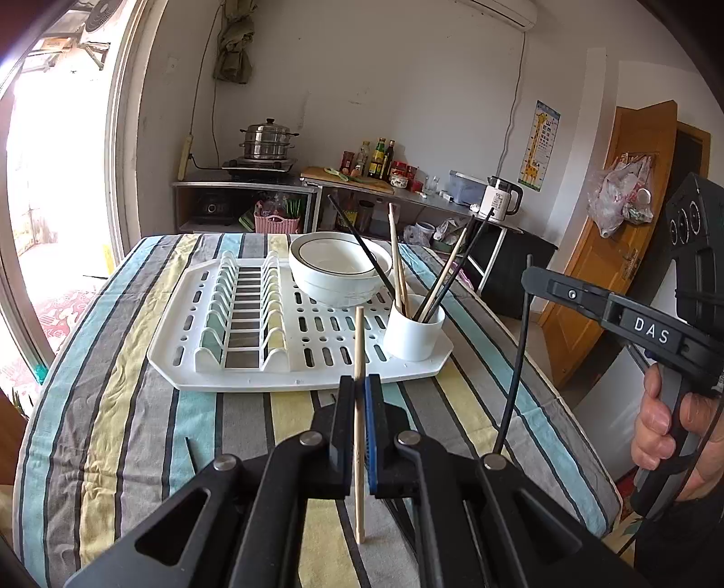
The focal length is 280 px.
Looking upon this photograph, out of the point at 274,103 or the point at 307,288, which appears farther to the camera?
the point at 274,103

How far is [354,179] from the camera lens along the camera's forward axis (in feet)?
3.947

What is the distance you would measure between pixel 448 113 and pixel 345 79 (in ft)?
2.140

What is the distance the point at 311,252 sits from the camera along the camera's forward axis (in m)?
0.418

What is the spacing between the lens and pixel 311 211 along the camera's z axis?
123.6cm

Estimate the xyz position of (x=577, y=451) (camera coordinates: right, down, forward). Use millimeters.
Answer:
(310, 198, 262)

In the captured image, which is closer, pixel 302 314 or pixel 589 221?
pixel 302 314

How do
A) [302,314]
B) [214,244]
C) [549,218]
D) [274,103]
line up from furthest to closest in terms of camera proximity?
[549,218]
[274,103]
[214,244]
[302,314]

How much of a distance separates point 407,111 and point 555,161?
1193 mm

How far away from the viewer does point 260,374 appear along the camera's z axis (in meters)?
0.283

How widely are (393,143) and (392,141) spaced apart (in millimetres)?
15

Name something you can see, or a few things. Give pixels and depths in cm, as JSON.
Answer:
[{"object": "white cup", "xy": [414, 335], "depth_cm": 32.4}, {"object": "black chopstick", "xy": [192, 457], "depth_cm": 19.5}, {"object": "white drying rack", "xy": [181, 358], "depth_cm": 27.2}, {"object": "light wooden chopstick", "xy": [359, 344], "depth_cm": 14.5}]

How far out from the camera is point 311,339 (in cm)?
35.2

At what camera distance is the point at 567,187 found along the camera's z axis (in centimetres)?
149.0

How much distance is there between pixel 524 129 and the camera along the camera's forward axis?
1.345 m

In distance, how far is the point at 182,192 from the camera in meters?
1.116

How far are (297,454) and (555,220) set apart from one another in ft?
7.647

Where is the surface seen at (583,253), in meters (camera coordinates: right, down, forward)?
(1.675, -0.426, 1.529)
